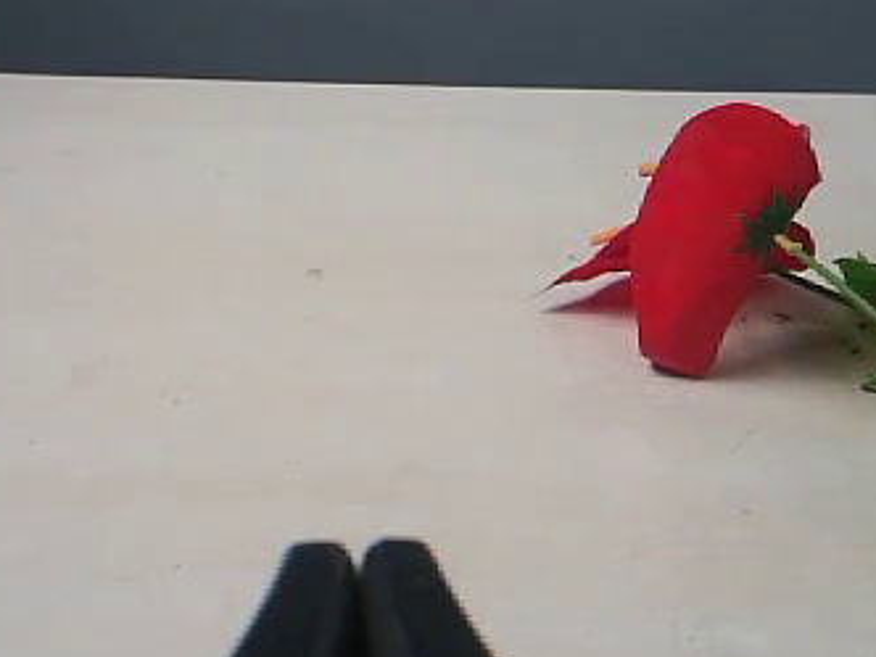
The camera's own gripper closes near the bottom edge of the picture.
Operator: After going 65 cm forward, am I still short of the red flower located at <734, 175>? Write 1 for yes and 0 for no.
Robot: 0
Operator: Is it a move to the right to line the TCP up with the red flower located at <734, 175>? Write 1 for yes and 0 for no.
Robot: 1
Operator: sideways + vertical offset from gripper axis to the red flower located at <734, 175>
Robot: 12.4 cm to the right / 3.8 cm down
